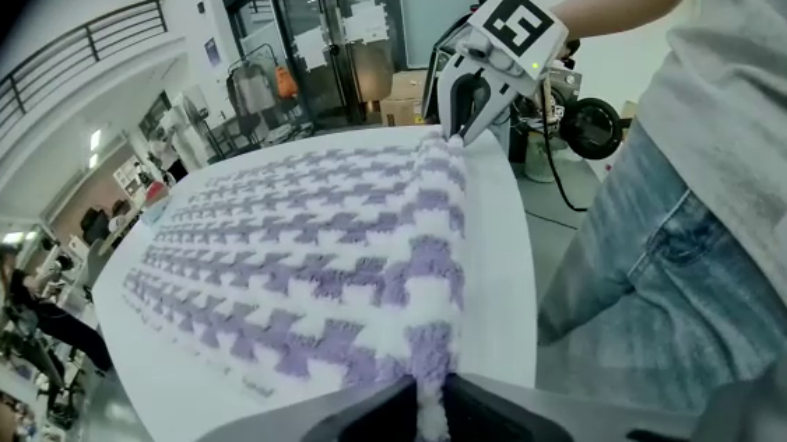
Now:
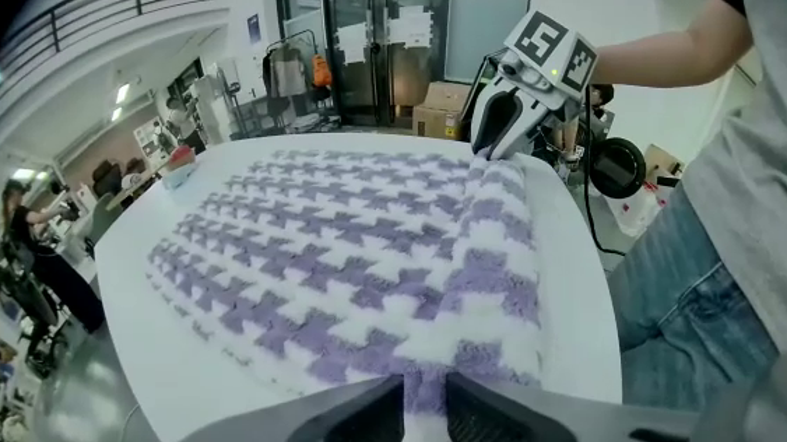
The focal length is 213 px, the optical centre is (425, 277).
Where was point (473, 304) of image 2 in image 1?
[257, 285]
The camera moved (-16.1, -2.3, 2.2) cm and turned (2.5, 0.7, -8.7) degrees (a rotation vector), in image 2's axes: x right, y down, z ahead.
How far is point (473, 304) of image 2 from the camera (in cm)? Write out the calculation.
Match in image 1: (257, 285)
Lens distortion: too large to triangulate
Estimated depth ≈ 13.0 cm
